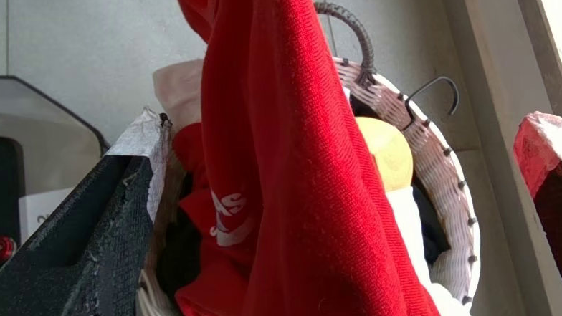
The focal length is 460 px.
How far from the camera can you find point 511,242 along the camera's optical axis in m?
0.79

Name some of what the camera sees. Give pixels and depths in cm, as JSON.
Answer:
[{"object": "laundry basket", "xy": [421, 127], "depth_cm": 50.9}]

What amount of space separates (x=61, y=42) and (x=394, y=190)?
71.2cm

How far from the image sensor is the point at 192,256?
48.3 cm

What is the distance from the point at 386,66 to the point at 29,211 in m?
0.65

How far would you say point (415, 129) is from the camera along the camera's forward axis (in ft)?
1.70

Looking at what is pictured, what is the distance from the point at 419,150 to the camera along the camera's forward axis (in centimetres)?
52.9

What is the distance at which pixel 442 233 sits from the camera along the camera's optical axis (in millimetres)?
521

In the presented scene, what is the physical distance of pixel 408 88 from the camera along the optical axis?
0.88 meters

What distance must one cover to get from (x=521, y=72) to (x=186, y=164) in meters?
0.53

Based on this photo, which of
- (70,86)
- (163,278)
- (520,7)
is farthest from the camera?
(70,86)

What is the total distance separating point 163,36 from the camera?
0.89 metres

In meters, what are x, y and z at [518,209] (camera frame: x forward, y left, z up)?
(0.759, -0.401, -0.087)

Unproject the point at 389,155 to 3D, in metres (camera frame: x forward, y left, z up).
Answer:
(0.470, -0.112, 0.003)

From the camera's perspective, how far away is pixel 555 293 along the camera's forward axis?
0.70 meters

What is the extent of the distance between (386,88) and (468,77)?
1.430 feet

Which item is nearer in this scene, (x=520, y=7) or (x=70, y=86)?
(x=520, y=7)

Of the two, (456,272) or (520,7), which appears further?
(520,7)
